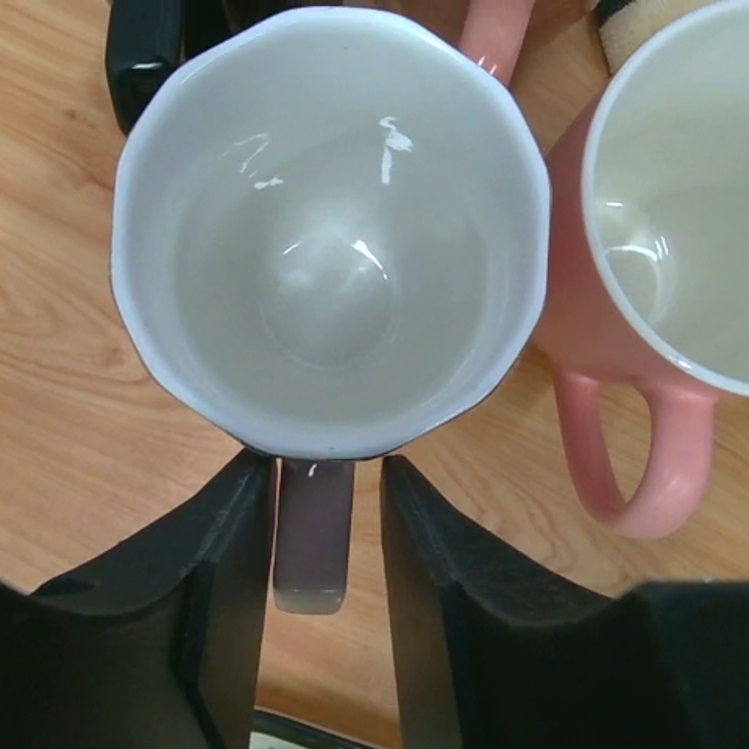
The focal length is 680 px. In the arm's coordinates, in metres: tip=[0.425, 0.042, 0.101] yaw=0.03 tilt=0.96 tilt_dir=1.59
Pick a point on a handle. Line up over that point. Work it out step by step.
Handle: pixel (311, 554)
Where the gripper would land: (322, 465)
Error right in the image ≈ -0.003 m
Error up in the image ≈ -0.017 m
Image right, in the arm's axes = (cos(yaw), sin(yaw)) = (cos(0.03), sin(0.03)) = (1.000, 0.030)
Image up, in the arm's axes = (-sin(yaw), cos(yaw)) = (-0.030, 1.000)
Move = error right × image right + error up × image up = -0.003 × (1.000, 0.030) + (-0.017) × (-0.030, 1.000) = (-0.002, -0.017) m
New position = tip + move = (0.425, 0.042) + (-0.002, -0.017) = (0.423, 0.025) m
Length of the move = √((-0.002)² + (-0.017)²) = 0.017 m
Already lined up (within 0.02 m)? 0.017 < 0.02, so yes
